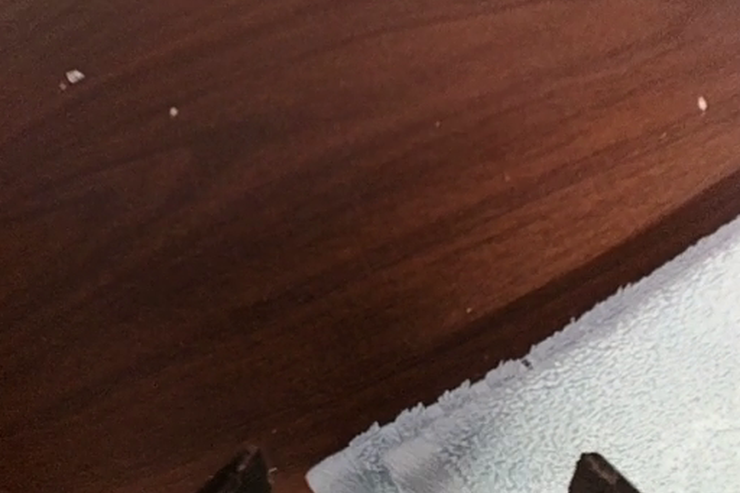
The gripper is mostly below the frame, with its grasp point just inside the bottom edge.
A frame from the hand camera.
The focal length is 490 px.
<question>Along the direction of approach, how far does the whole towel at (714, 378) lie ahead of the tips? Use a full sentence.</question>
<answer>Ignoring sideways offset, the whole towel at (714, 378) is ahead of the fingertips along the gripper's axis by 3.7 centimetres.</answer>
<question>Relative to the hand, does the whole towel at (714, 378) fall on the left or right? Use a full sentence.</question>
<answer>For alignment with the whole towel at (714, 378), the direction of travel is right.</answer>
